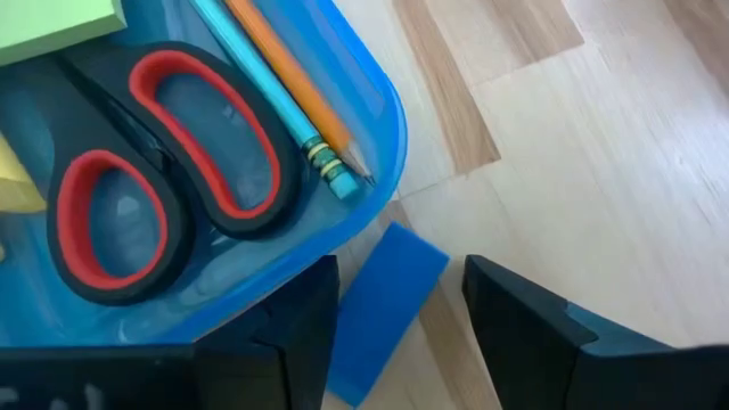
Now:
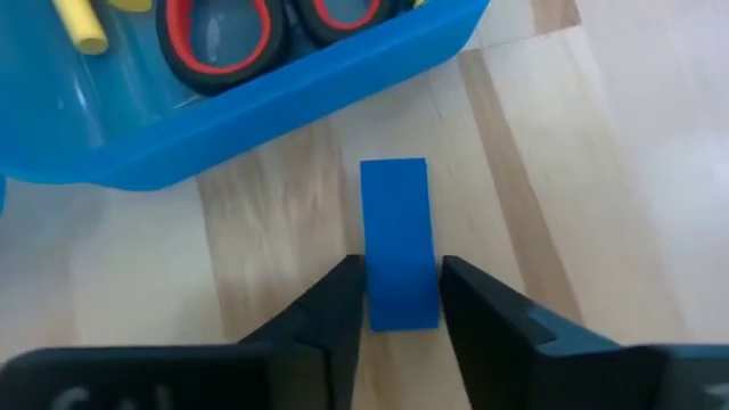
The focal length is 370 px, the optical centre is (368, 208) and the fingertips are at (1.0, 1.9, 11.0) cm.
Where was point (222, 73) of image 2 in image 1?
[117, 287]
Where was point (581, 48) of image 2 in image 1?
[505, 185]
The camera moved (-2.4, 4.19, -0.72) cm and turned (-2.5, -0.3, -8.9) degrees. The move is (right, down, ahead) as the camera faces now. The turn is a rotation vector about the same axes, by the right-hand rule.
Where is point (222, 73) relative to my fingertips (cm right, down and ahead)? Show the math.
Same point in image 1: (117, 287)
Lens distortion: small
Without the rotation = (117, 287) rotated by (2.5, 0.3, 8.9) degrees = (113, 231)
Shift in y = 231 - 73 = 158 px
Pixels from centre = 231 - 208 = 23 px
Depth = (focal length * move down - pixels from centre * move ahead) / shift = (370 * 4.19 - 23 * (-0.72)) / 158 = (1550.3 - (-16.56)) / 158 = 1566.86 / 158 = 9.9 cm
Right of the camera = (x - centre x) * depth / focal length = (222 - 368) * 9.9 / 370 = -3.9 cm
Down from the camera = (y - centre y) * depth / focal length = (73 - 208) * 9.9 / 370 = -3.6 cm
Offset = (right, down, depth) - fingertips = (-3.9, -3.6, 9.9) - (1.0, 1.9, 11.0) = (-4.9, -5.5, -1.1) cm
Between the fingers? no
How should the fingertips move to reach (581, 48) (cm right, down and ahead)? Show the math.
Same point in image 1: (505, 185)
Lens distortion: small
Without the rotation = (505, 185) rotated by (2.5, 0.3, 8.9) degrees = (511, 191)
Shift in y = 191 - 48 = 143 px
Pixels from centre = 191 - 208 = -17 px
Depth = (focal length * move down - pixels from centre * move ahead) / shift = (370 * 4.19 - (-17) * (-0.72)) / 143 = (1550.3 - 12.24) / 143 = 1538.06 / 143 = 10.8 cm
Right of the camera = (x - centre x) * depth / focal length = (581 - 368) * 10.8 / 370 = 6.2 cm
Down from the camera = (y - centre y) * depth / focal length = (48 - 208) * 10.8 / 370 = -4.7 cm
Offset = (right, down, depth) - fingertips = (6.2, -4.7, 10.8) - (1.0, 1.9, 11.0) = (5.2, -6.6, -0.2) cm
Between the fingers? no
